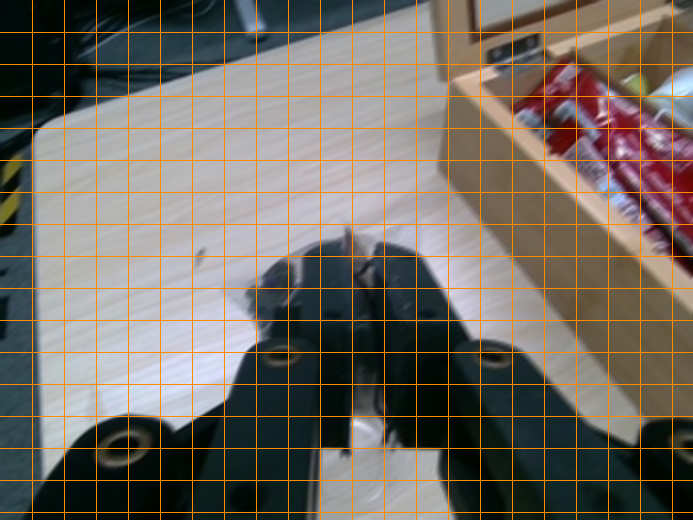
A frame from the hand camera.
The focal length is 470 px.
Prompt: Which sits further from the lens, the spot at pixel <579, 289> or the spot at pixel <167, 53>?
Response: Between the spot at pixel <579, 289> and the spot at pixel <167, 53>, the one that lies farther from the camera is the spot at pixel <167, 53>.

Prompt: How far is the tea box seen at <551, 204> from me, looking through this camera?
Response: From where the picture was taken, the tea box seen at <551, 204> is about 24.7 cm away.

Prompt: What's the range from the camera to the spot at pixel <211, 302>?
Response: The distance from the camera to the spot at pixel <211, 302> comes out to 29.4 cm.

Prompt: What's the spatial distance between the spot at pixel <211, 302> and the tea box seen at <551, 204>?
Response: As the crow flies, the spot at pixel <211, 302> to the tea box seen at <551, 204> is 20.4 cm.

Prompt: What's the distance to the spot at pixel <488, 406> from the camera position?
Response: The picture puts the spot at pixel <488, 406> at a depth of 6.3 cm.

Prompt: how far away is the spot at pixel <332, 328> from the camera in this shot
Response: The distance between the lens and the spot at pixel <332, 328> is 8.1 cm.

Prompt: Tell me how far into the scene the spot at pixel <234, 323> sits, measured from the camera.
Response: Relative to the camera, the spot at pixel <234, 323> sits at a depth of 28.4 cm.

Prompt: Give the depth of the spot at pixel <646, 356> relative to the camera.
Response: The camera depth at the spot at pixel <646, 356> is 22.5 cm.

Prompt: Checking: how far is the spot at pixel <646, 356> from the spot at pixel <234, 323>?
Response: Straight-line distance, the spot at pixel <646, 356> to the spot at pixel <234, 323>: 21.5 cm.

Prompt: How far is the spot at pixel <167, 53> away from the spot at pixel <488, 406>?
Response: In the real scene, the spot at pixel <167, 53> and the spot at pixel <488, 406> are separated by 191.7 cm, point to point.

